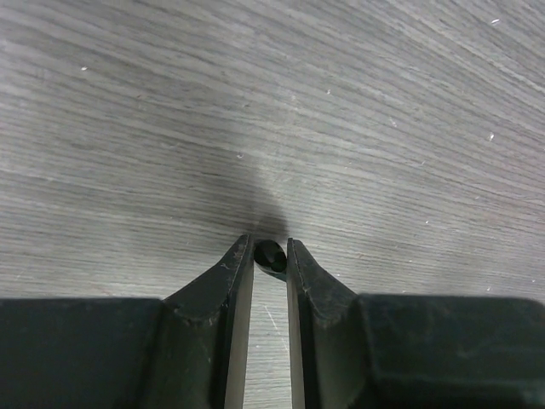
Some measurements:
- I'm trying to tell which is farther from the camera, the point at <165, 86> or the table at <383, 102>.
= table at <383, 102>
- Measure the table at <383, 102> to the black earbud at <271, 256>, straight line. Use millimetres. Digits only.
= 81
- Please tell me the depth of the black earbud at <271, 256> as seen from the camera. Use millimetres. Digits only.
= 148
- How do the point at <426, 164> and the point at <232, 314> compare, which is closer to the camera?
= point at <232, 314>
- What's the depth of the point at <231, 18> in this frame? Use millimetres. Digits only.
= 107
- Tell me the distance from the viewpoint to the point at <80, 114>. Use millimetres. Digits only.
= 106
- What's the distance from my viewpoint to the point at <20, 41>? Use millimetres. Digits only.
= 94
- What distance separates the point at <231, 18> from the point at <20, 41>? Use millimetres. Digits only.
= 61
